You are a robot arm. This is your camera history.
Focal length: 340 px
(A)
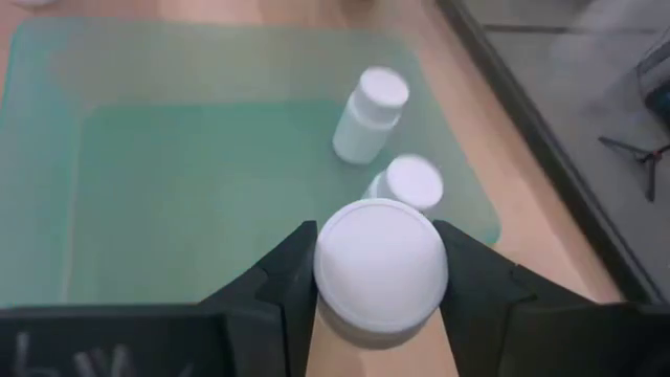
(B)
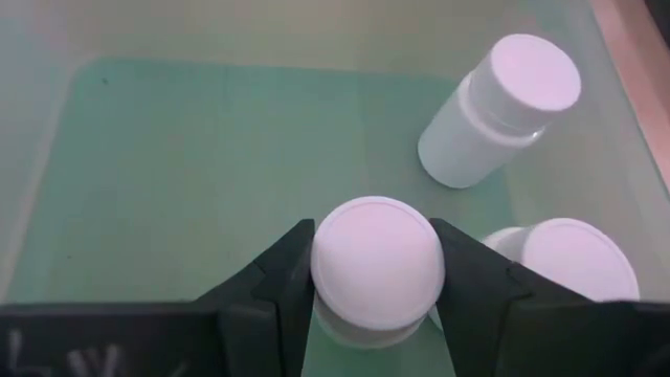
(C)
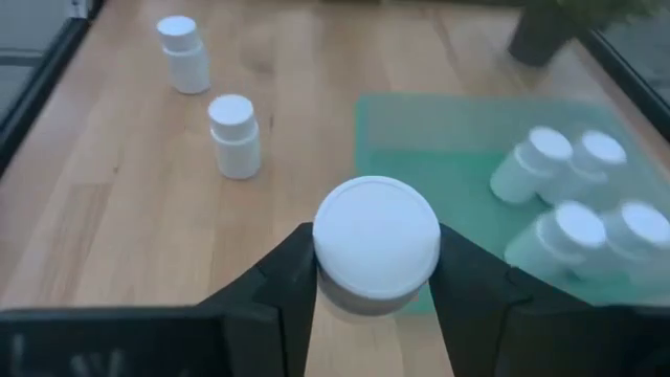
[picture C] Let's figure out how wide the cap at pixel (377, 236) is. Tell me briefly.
Roughly 0.034m.
